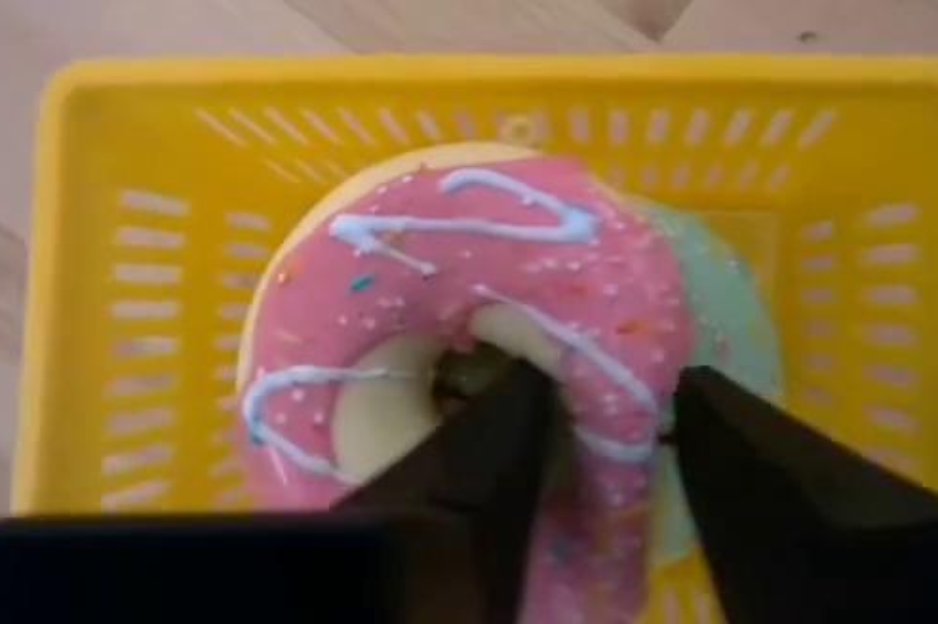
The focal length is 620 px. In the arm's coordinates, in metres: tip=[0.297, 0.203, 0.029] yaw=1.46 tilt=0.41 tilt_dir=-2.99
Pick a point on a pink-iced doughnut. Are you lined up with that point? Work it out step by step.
Pink-iced doughnut: at (501, 320)
Going straight down, the gripper lands at: (615, 383)
Offset right in the picture ≈ -0.017 m
Offset up in the picture ≈ 0.012 m
Picture right, in the arm's axes = (cos(yaw), sin(yaw)) = (cos(1.46), sin(1.46)) = (0.111, 0.994)
Picture up, in the arm's axes = (-sin(yaw), cos(yaw)) = (-0.994, 0.111)
Move = offset right * picture right + offset up * picture up = -0.017 * (0.111, 0.994) + 0.012 * (-0.994, 0.111) = (-0.014, -0.016) m
Target = tip + move = (0.297, 0.203) + (-0.014, -0.016) = (0.283, 0.187) m
Length of the move = sqrt((-0.014)^2 + (-0.016)^2) = 0.021 m
Lined up (within 0.02 m)? 0.021 >= 0.02, so no
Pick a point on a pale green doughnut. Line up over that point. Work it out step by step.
Pale green doughnut: at (739, 351)
Going straight down, the gripper lands at: (615, 383)
Offset right in the picture ≈ 0.024 m
Offset up in the picture ≈ 0.005 m
Picture right, in the arm's axes = (cos(yaw), sin(yaw)) = (cos(1.46), sin(1.46)) = (0.111, 0.994)
Picture up, in the arm's axes = (-sin(yaw), cos(yaw)) = (-0.994, 0.111)
Move = offset right * picture right + offset up * picture up = 0.024 * (0.111, 0.994) + 0.005 * (-0.994, 0.111) = (-0.002, 0.024) m
Target = tip + move = (0.297, 0.203) + (-0.002, 0.024) = (0.295, 0.227) m
Length of the move = sqrt((-0.002)^2 + 0.024^2) = 0.024 m
Lined up before moving (within 0.02 m)? 0.024 >= 0.02, so no
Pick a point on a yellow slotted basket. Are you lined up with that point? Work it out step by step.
Yellow slotted basket: at (139, 282)
Going straight down, the gripper lands at: (615, 383)
Offset right in the picture ≈ -0.092 m
Offset up in the picture ≈ 0.018 m
Picture right, in the arm's axes = (cos(yaw), sin(yaw)) = (cos(1.46), sin(1.46)) = (0.111, 0.994)
Picture up, in the arm's axes = (-sin(yaw), cos(yaw)) = (-0.994, 0.111)
Move = offset right * picture right + offset up * picture up = -0.092 * (0.111, 0.994) + 0.018 * (-0.994, 0.111) = (-0.028, -0.089) m
Target = tip + move = (0.297, 0.203) + (-0.028, -0.089) = (0.269, 0.114) m
Length of the move = sqrt((-0.028)^2 + (-0.089)^2) = 0.093 m
Lined up (within 0.02 m)? 0.093 >= 0.02, so no
